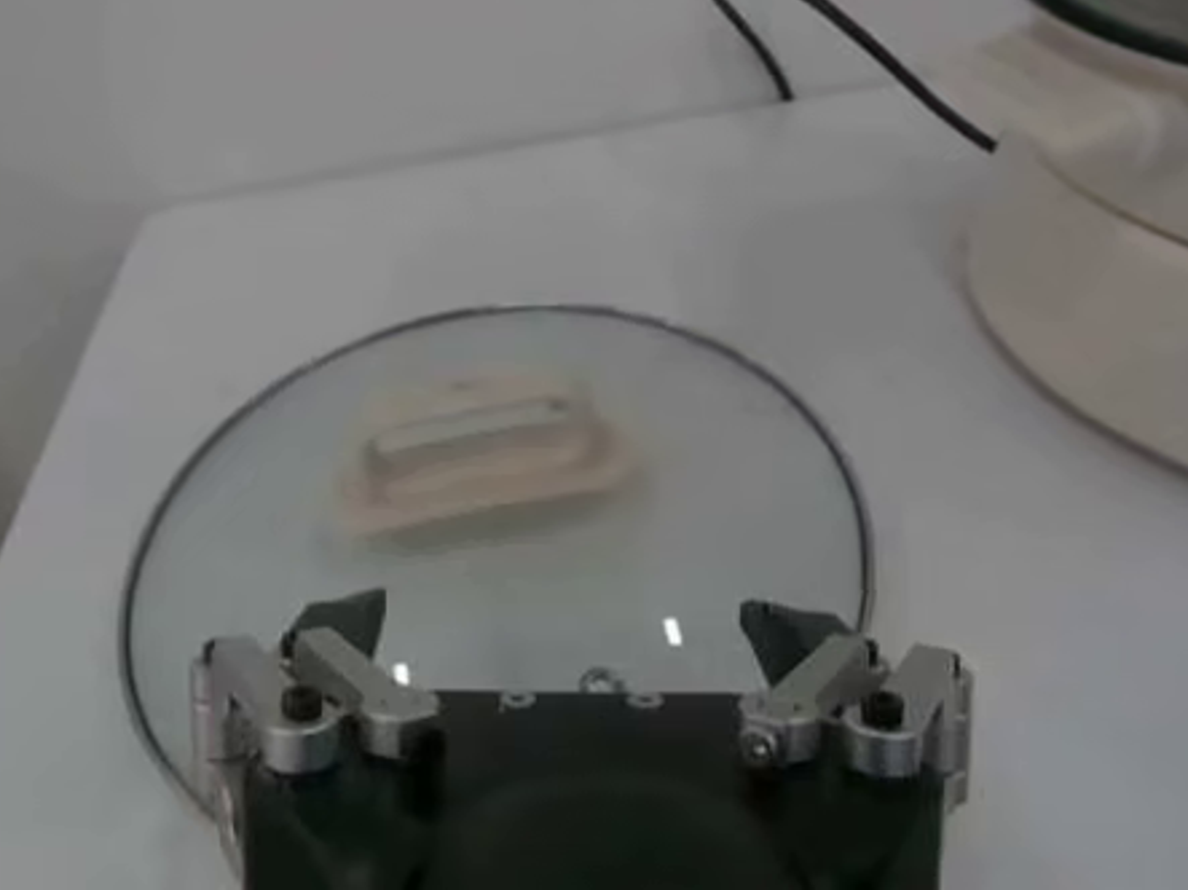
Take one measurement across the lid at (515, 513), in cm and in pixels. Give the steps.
Actual span ≈ 28.0 cm
Opposite edges: (132, 570), (843, 466)
Span in the image = √((843 - 132)² + (570 - 466)²) = 719 px
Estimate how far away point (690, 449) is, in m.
0.357
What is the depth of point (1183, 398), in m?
0.306
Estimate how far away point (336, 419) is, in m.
0.394
